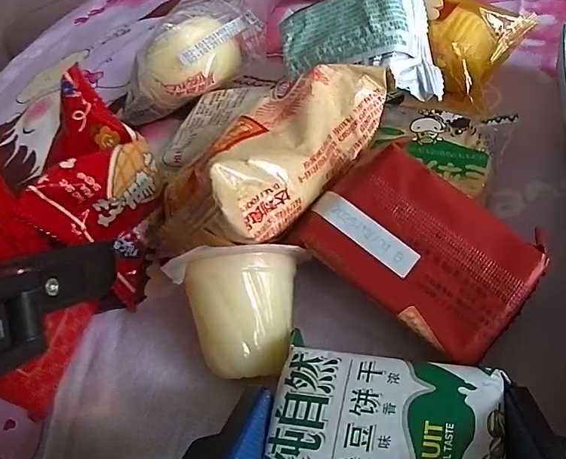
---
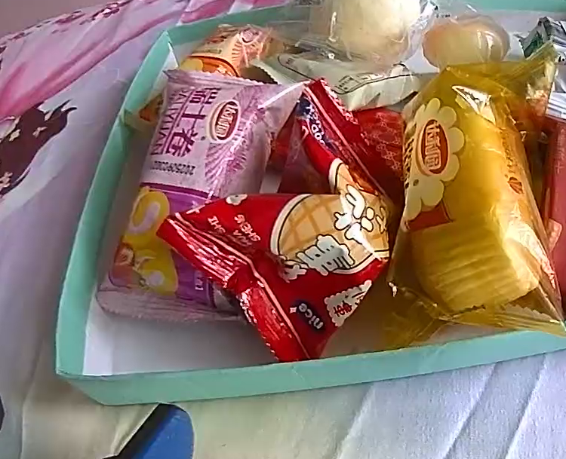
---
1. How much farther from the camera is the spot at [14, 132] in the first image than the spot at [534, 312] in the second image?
186 mm
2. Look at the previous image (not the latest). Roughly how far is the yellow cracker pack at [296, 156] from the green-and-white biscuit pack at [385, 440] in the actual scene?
85 mm
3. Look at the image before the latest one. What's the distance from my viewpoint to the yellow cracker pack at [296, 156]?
141 mm
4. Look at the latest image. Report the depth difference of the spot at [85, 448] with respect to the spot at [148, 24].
-217 mm
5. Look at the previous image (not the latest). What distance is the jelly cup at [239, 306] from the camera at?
135 mm
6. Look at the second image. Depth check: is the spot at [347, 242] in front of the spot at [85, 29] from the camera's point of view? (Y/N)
Y
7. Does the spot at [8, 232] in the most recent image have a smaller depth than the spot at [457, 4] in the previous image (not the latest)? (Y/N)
N
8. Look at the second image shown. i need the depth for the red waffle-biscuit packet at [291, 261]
137 mm
